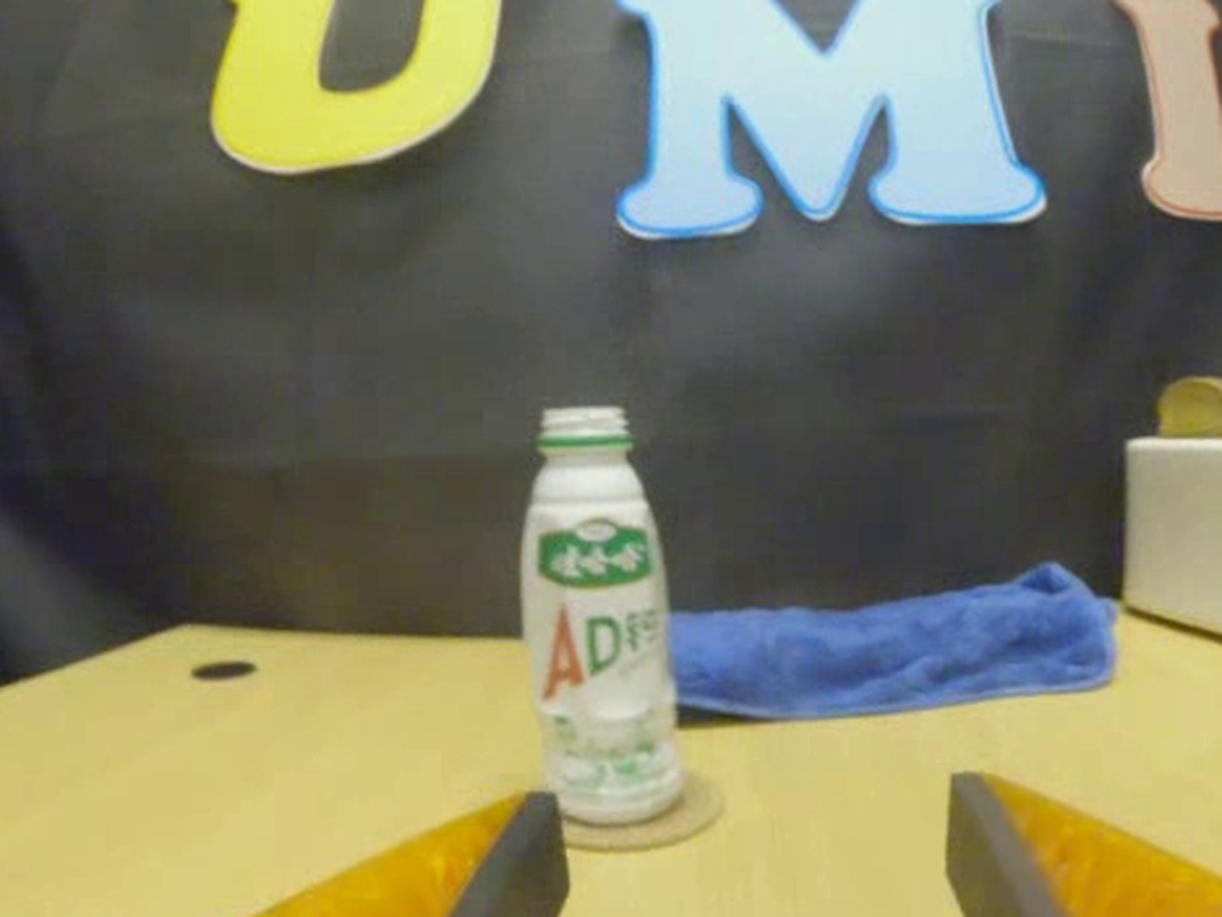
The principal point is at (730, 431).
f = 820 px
Question: How many inches is the bottle from the camera along each axis? The axes are x right, y down, z forward; give signed x, y, z.
Answer: (-2.2, 4.5, 12.9)

